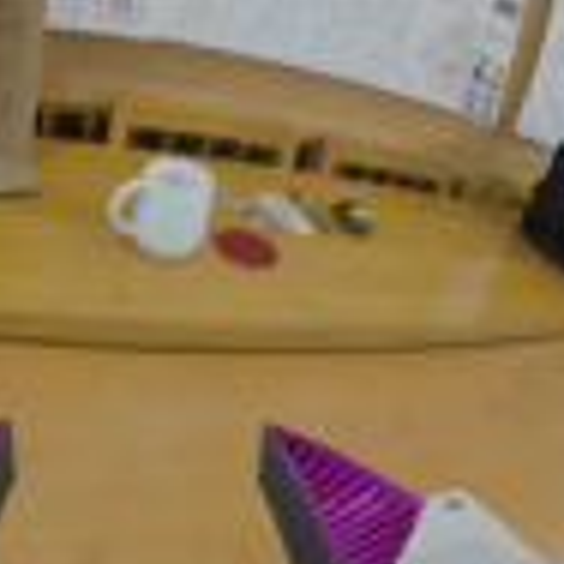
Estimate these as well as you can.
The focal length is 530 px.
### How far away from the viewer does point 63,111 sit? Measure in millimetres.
around 836 millimetres

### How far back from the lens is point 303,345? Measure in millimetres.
around 637 millimetres

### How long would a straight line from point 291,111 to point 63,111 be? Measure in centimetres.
around 43.5 centimetres

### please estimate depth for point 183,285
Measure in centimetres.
around 59.8 centimetres

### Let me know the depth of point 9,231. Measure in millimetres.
around 560 millimetres

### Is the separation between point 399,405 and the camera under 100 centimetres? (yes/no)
yes

